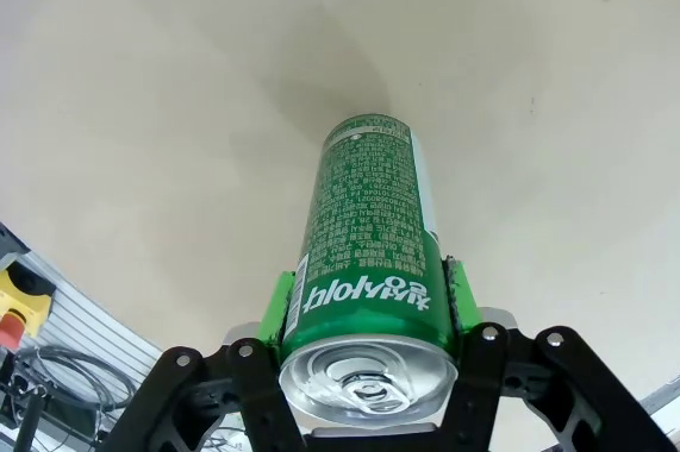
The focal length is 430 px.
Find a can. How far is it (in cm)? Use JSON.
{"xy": [366, 345], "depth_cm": 10.0}
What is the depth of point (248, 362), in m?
0.095
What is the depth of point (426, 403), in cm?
11.1
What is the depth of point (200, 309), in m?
0.295
